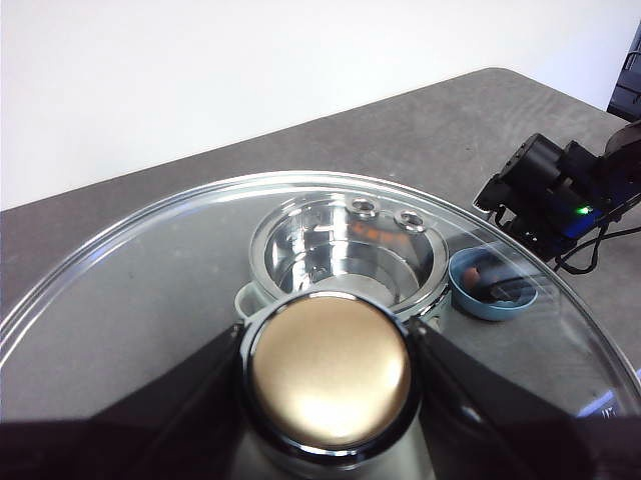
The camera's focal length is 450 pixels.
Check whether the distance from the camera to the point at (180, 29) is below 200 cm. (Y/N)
Y

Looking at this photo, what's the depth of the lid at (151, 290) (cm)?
approx. 18.2 cm

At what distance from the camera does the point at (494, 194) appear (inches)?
approx. 20.6 in

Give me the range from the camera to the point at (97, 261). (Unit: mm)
approx. 174 mm

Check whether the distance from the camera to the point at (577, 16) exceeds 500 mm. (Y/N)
Y

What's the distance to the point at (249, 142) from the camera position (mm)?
approx. 980 mm

